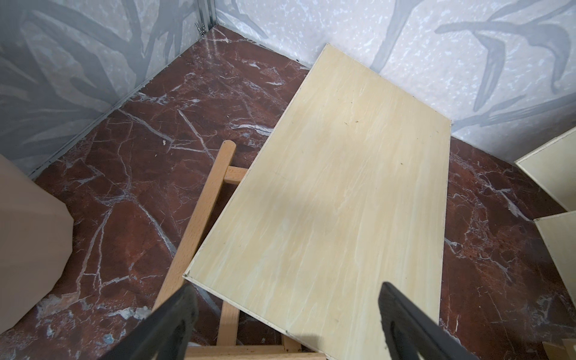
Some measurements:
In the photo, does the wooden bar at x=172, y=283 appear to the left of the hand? yes
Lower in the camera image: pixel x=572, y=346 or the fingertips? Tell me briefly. In the camera image, pixel x=572, y=346 appears lower than the fingertips.
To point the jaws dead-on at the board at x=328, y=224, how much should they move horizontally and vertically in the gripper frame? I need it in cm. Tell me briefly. You'd move 5.5 centimetres right and 8.1 centimetres down.
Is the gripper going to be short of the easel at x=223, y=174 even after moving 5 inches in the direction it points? yes
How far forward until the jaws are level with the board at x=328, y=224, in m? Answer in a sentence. The gripper's remaining advance to be level with the board at x=328, y=224 is 0.148 metres.
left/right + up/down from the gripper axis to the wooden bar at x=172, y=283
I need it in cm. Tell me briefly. Move 11.7 centimetres left and 9.4 centimetres down.
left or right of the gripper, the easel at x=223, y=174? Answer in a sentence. To bring the tool in line with the easel at x=223, y=174, nudge it left.
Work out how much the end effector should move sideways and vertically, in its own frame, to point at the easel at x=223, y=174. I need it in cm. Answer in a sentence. It's 8.2 centimetres left and 2.5 centimetres down in the gripper's frame.
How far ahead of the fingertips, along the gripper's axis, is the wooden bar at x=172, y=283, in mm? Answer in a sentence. Along where the gripper points, the separation between its tips and the wooden bar at x=172, y=283 is 77 millimetres.
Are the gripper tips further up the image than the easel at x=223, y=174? No.
